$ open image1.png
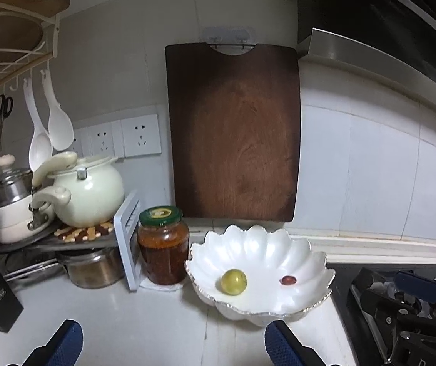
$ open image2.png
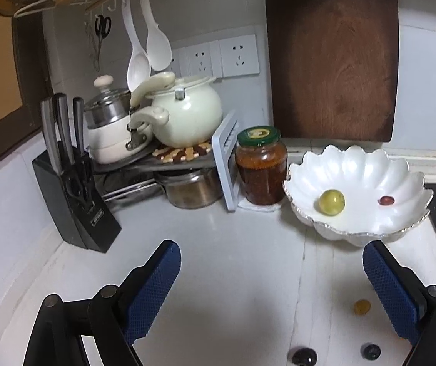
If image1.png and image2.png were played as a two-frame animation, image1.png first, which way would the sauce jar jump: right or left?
right
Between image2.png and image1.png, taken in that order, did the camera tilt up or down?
up
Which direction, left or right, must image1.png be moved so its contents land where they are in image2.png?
right
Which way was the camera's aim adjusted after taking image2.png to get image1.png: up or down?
up
